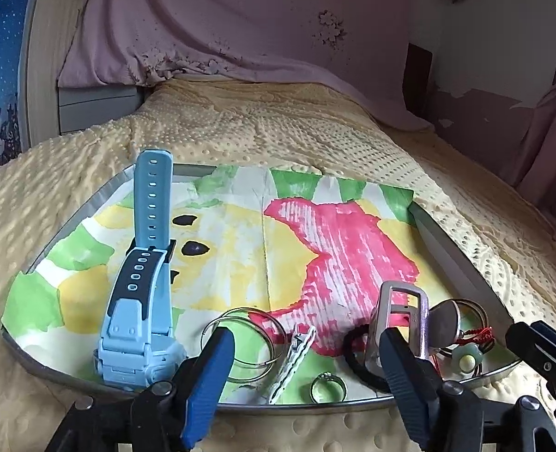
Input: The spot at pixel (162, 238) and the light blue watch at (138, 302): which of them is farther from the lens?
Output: the spot at pixel (162, 238)
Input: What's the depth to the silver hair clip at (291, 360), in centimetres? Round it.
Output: 15 centimetres
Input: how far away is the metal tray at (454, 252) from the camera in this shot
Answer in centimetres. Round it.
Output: 25 centimetres
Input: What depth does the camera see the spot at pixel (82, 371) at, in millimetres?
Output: 117 millimetres
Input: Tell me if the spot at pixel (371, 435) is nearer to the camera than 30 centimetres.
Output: yes
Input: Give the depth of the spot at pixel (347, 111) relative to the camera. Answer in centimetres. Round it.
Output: 97 centimetres
